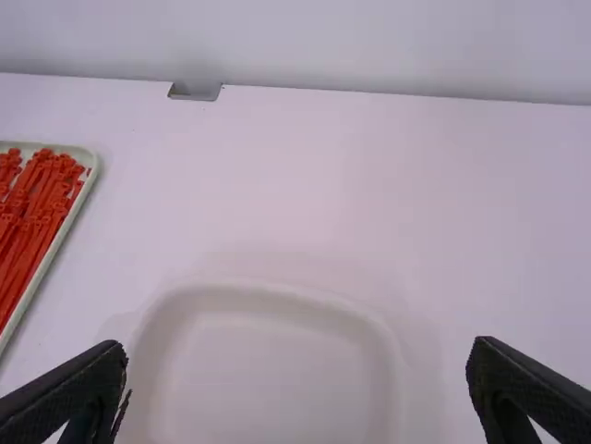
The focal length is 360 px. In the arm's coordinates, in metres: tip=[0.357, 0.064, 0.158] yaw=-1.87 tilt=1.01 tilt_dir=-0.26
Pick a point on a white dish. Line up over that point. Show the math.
White dish: pixel (267, 291)
Going straight down, the gripper lands at: (316, 415)
Error right in the image ≈ -0.034 m
Error up in the image ≈ 0.082 m
Image right, in the arm's axes = (cos(yaw), sin(yaw)) = (cos(-1.87), sin(-1.87)) = (-0.295, -0.956)
Image up, in the arm's axes = (-sin(yaw), cos(yaw)) = (0.956, -0.295)
Move = error right × image right + error up × image up = -0.034 × (-0.295, -0.956) + 0.082 × (0.956, -0.295) = (0.088, 0.008) m
Target = tip + move = (0.357, 0.064) + (0.088, 0.008) = (0.445, 0.072) m
Distance to move = √(0.088² + 0.008²) = 0.088 m
Lined up already (within 0.02 m)? 0.088 ≥ 0.02, so no
